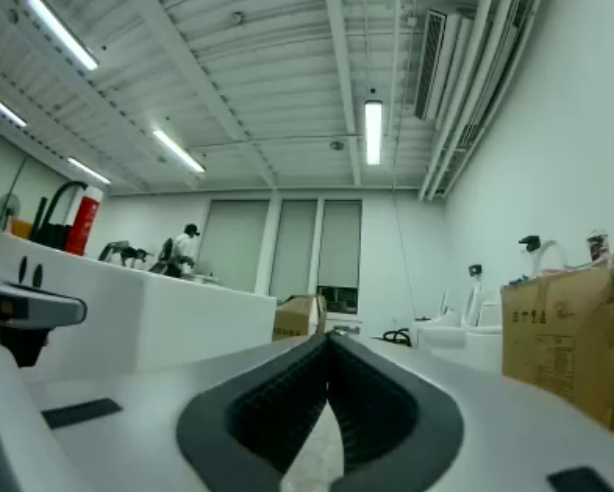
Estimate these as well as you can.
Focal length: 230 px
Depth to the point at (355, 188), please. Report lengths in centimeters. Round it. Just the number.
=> 404
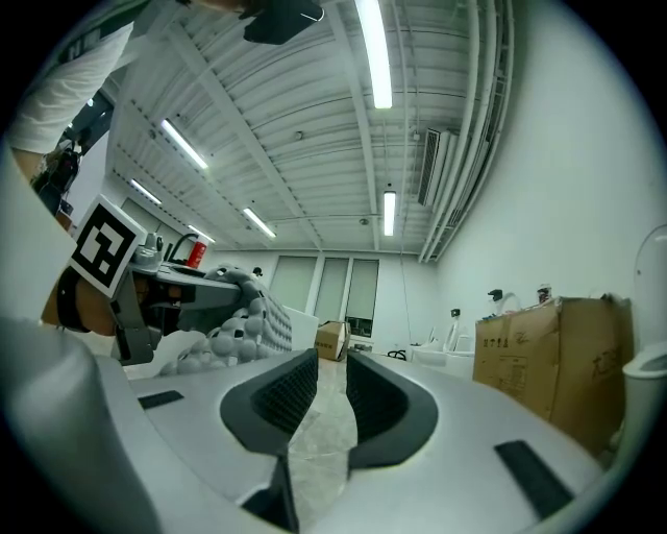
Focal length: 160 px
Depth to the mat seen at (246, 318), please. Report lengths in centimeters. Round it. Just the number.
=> 16
